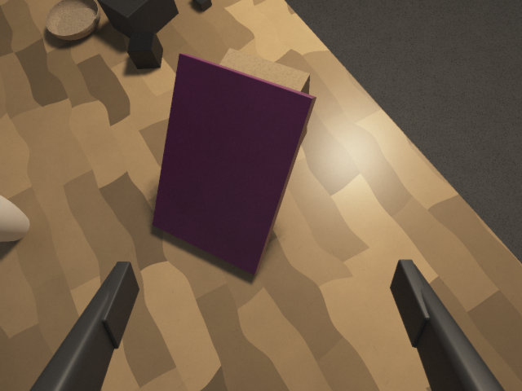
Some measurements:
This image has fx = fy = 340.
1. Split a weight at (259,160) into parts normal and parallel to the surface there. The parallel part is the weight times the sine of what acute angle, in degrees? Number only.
42
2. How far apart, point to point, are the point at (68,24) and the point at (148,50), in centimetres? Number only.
18.1
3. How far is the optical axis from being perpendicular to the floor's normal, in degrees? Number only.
68
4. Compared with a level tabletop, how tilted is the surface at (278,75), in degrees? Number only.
0
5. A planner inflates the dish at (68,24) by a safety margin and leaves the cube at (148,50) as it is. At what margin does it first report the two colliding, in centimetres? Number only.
8.3
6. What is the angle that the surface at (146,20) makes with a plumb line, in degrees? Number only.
0
